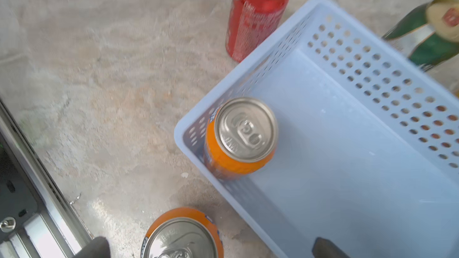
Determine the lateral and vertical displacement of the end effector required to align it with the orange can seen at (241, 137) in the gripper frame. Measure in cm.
2.5 cm to the right, 0.2 cm up
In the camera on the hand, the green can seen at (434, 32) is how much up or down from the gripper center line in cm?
7.2 cm up
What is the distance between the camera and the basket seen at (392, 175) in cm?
28.5 cm
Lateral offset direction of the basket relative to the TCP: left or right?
right
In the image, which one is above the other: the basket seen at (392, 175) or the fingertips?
the basket seen at (392, 175)
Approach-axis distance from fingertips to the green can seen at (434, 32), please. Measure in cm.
17.9 cm
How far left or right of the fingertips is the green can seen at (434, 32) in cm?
23.3 cm to the right
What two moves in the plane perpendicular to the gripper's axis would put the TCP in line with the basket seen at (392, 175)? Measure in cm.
24.4 cm to the right, 9.4 cm down
